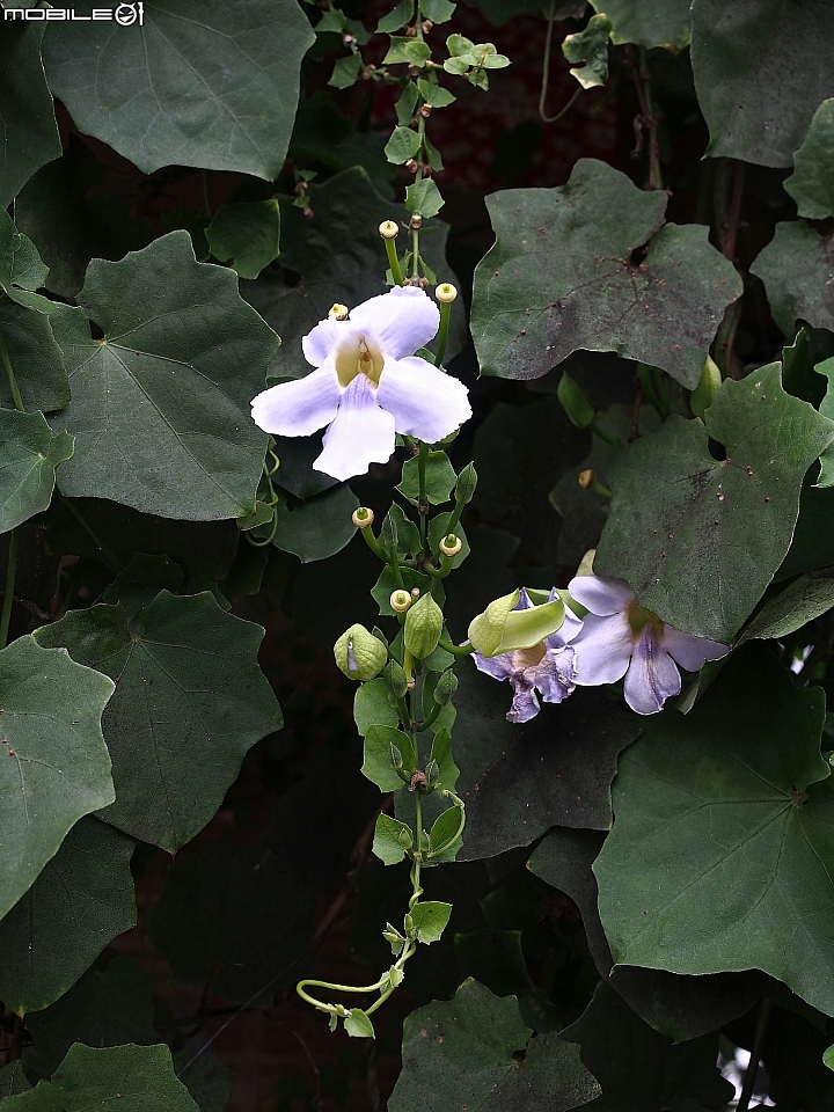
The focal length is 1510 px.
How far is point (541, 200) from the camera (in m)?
0.609
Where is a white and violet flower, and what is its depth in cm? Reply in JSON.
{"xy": [367, 386], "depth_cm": 50.2}
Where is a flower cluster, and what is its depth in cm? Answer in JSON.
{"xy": [601, 652], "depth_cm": 58.5}
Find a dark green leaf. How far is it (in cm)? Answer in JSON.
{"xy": [165, 385], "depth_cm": 56.9}
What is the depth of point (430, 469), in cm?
54.5
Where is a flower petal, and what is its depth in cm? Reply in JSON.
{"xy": [357, 433], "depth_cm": 49.2}
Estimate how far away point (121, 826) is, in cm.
56.7
